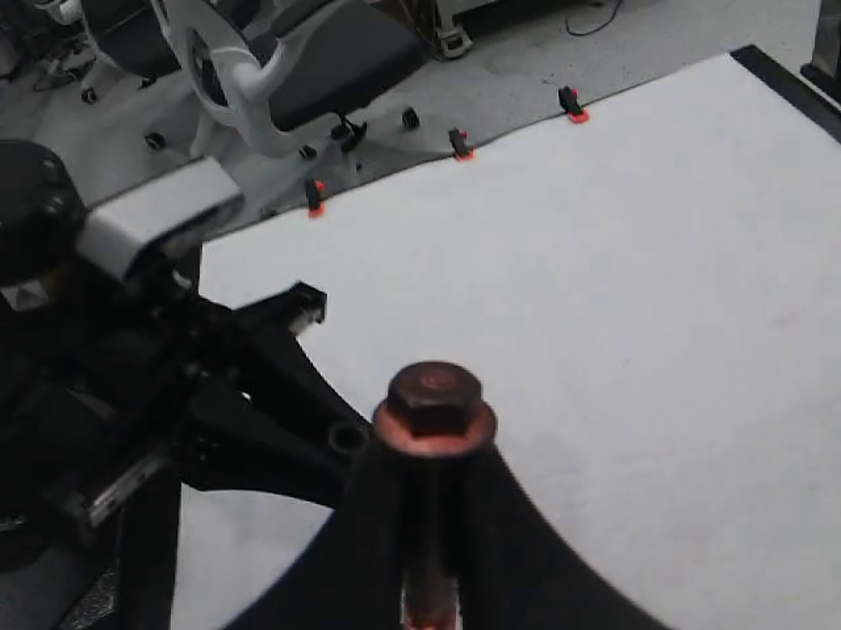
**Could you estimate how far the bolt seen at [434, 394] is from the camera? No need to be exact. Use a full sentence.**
The bolt seen at [434, 394] is at a depth of 9 cm.

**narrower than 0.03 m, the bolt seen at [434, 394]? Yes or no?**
Yes.

